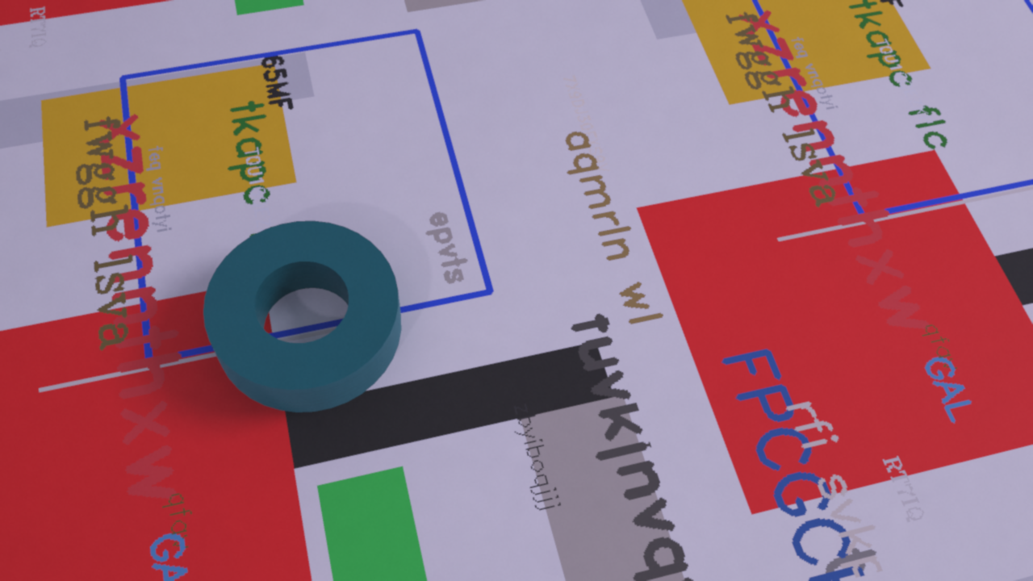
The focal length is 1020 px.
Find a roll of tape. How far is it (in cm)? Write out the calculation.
Position in the image: (283, 273)
Edges: (212, 347), (396, 285)
Apparent span = √((396 - 212)² + (347 - 285)²) = 194 px
Actual span ≈ 6.5 cm
Distance from the camera = focal length · actual span / apparent span = 1020 · 6.5 / 194 = 34.2 cm
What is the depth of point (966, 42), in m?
0.45
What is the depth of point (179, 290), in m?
0.37
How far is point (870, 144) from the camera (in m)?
0.42
